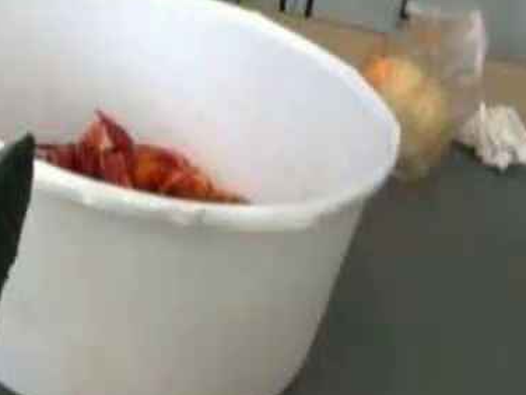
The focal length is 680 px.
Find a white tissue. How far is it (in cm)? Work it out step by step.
Location: (493, 133)
Edges: (486, 164), (522, 122)
Span in pixels = sqrt((522 - 486)^2 + (164 - 122)^2) = 55 px
Physical span: about 4.7 cm
Distance from the camera = focal length * physical span / span in pixels = 680 * 4.7 / 55 = 58.1 cm
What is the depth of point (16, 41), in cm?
37.2
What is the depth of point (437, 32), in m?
0.48
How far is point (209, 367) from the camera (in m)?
0.27
